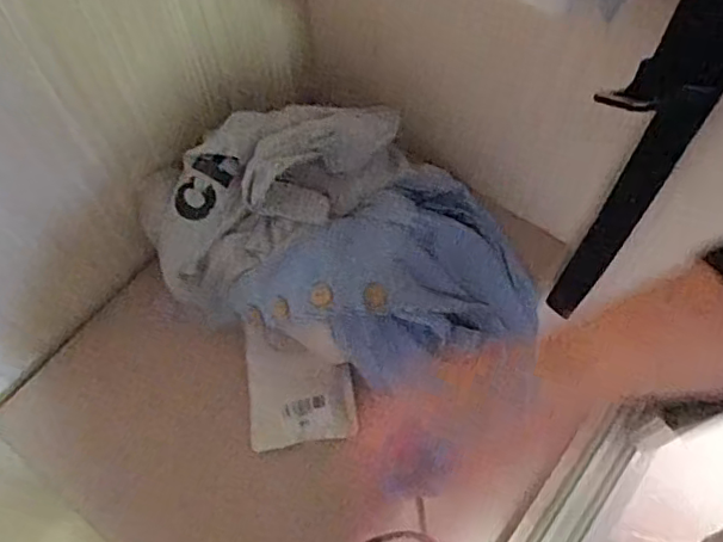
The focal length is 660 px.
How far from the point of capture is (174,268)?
0.60 metres

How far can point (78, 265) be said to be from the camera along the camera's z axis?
0.62 metres

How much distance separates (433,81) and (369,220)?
22.1 centimetres

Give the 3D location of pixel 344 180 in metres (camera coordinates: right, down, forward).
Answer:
(-0.015, -0.079, 0.585)

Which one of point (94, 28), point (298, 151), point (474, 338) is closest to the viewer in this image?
point (94, 28)

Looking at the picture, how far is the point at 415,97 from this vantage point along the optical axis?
730 millimetres

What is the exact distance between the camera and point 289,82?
0.70 m

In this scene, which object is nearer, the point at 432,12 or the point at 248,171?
the point at 248,171

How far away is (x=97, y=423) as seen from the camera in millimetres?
620

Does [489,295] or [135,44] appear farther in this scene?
[489,295]

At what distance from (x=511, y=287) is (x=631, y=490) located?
47.0 cm

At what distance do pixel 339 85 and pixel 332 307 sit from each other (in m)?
0.29

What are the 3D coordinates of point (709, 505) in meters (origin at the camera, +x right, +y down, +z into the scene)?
(0.486, 0.328, 0.927)

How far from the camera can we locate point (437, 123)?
0.75 metres

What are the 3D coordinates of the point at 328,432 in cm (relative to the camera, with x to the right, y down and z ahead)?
(-3.1, 15.3, 62.8)

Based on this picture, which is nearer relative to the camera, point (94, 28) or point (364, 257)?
point (94, 28)

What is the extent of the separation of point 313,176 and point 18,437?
353mm

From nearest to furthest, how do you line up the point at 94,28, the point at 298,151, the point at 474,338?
the point at 94,28
the point at 298,151
the point at 474,338

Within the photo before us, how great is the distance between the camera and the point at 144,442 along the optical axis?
0.62 meters

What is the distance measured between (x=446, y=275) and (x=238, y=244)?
19.1 centimetres

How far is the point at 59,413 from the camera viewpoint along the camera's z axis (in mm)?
614

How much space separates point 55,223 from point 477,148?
44.0 cm

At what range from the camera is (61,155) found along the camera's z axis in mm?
528
